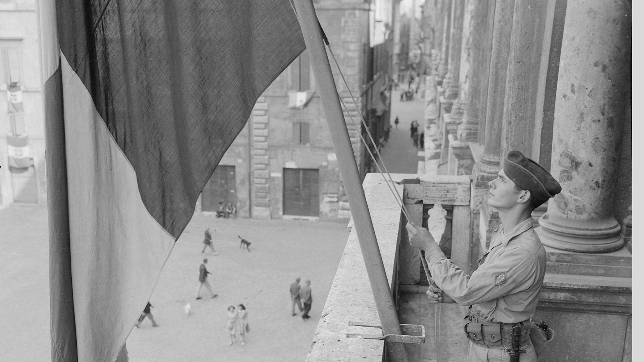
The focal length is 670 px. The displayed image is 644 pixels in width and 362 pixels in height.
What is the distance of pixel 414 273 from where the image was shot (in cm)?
583

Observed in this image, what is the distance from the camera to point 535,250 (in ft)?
9.87

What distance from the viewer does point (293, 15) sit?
283 cm

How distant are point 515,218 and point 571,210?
1.38m

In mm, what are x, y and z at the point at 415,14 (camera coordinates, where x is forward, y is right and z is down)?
(70375, 9810, -17453)

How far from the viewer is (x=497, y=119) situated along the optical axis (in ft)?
22.5

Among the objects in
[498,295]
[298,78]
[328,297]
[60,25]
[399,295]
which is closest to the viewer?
[60,25]

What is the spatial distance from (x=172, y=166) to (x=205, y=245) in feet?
59.5

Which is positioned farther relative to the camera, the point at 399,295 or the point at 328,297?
the point at 399,295

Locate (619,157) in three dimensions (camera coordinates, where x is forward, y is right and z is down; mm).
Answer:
(4199, 1861, -150)

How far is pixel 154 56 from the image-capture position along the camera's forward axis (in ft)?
9.06

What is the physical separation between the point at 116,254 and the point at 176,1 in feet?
3.53

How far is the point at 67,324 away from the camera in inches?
106

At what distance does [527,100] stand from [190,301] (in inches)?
507

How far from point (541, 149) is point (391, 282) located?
199 cm

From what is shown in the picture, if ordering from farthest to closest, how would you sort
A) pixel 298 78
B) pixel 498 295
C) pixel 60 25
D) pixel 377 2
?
pixel 377 2 > pixel 298 78 > pixel 498 295 > pixel 60 25

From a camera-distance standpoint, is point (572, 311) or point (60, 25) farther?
point (572, 311)

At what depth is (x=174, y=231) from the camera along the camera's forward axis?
2.86 m

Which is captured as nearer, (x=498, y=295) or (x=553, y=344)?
(x=498, y=295)

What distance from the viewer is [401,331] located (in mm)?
3102

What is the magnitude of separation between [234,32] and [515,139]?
3.40 m

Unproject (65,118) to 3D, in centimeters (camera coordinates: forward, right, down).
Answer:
(262, -100, -24)

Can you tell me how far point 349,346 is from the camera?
10.2 feet
